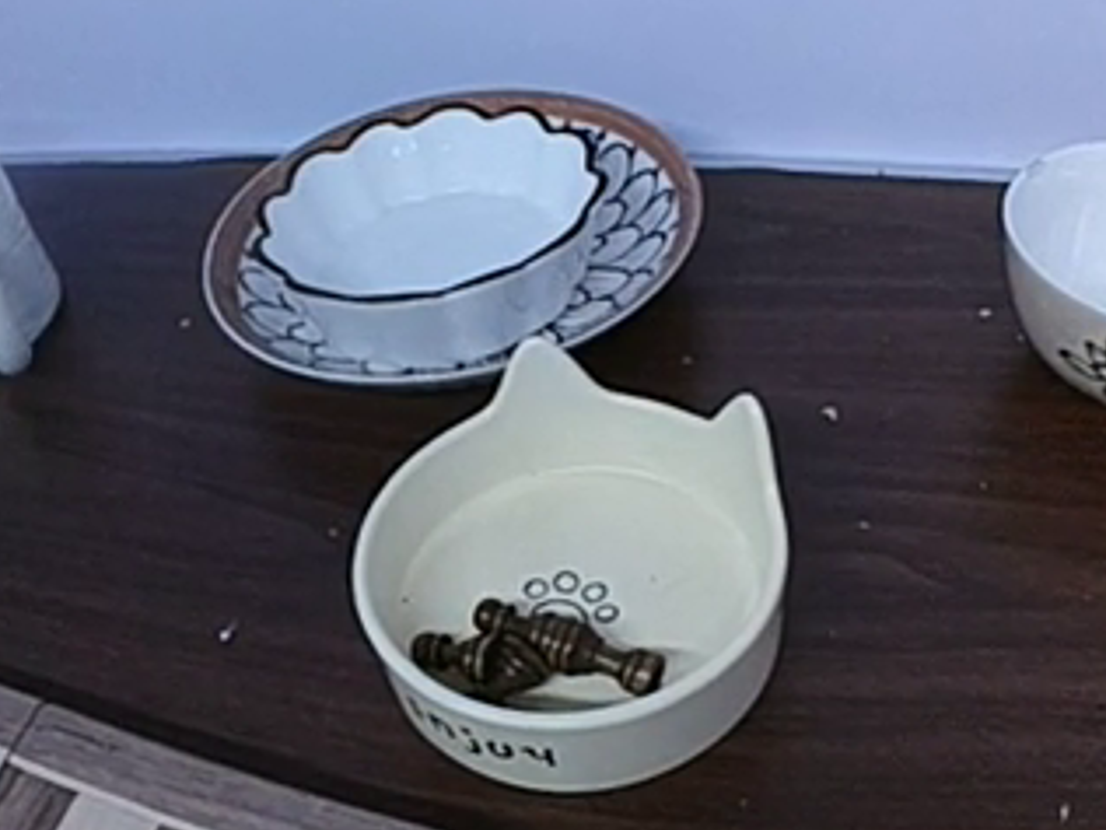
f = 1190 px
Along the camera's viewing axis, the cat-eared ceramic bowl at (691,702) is 0.30 m out.
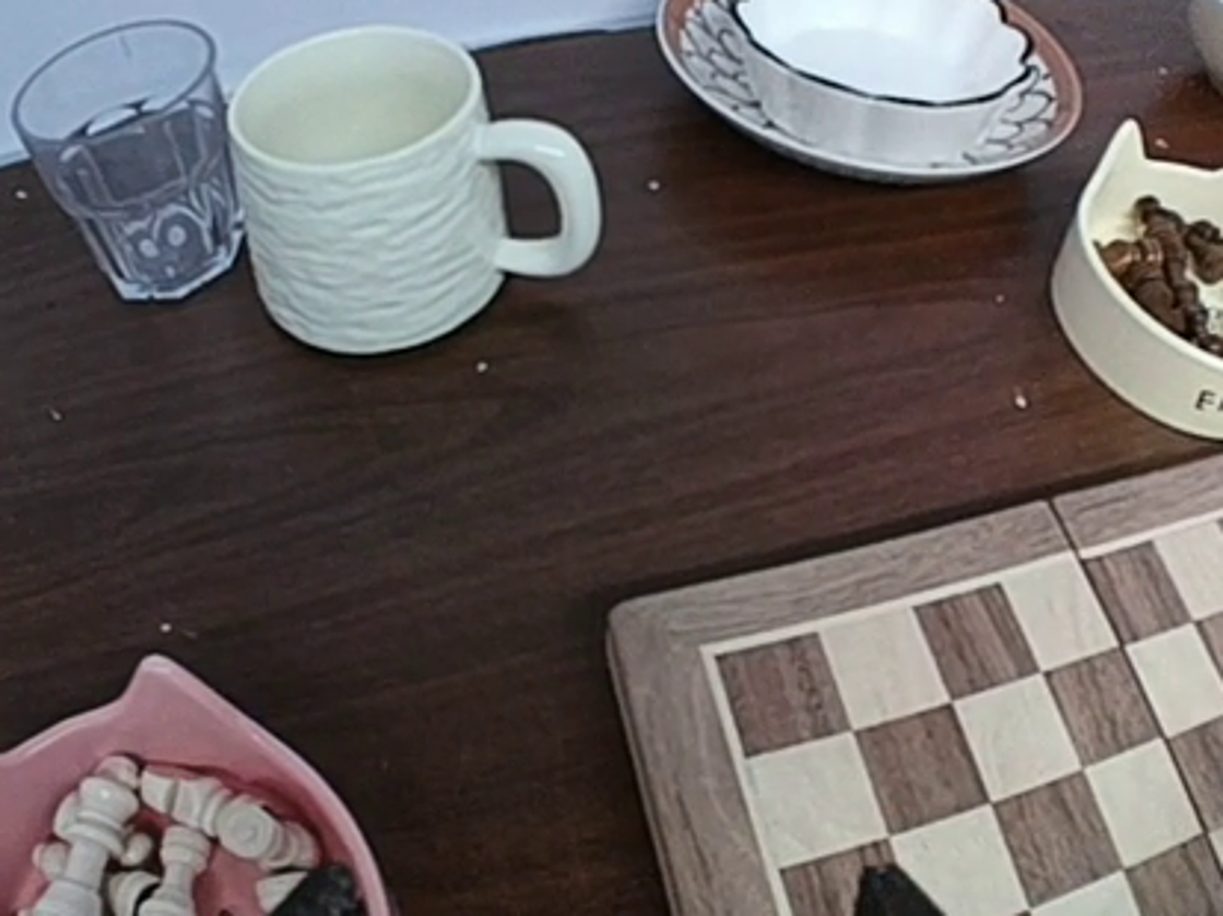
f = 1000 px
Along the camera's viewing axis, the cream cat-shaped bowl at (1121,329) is 0.34 m out.
